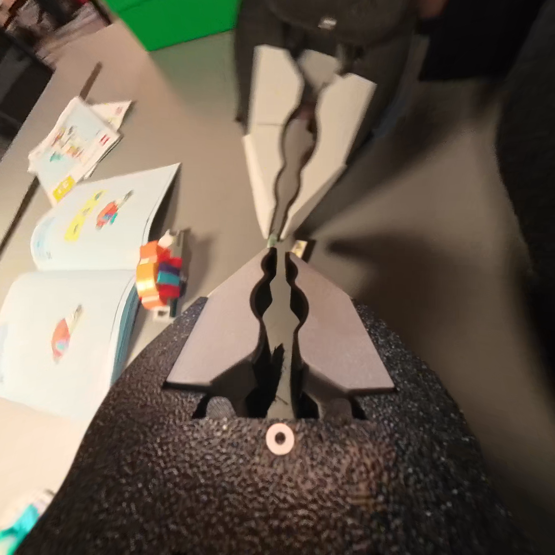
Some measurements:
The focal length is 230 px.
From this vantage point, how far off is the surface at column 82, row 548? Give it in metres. 0.037 metres, roughly.
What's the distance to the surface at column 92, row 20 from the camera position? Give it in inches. About 123.8 inches.
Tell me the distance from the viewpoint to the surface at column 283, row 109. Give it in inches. Close to 5.1 inches.
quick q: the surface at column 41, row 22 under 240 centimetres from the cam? no
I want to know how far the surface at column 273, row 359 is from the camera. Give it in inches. Approximately 6.0 inches.
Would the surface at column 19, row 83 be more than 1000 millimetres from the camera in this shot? yes
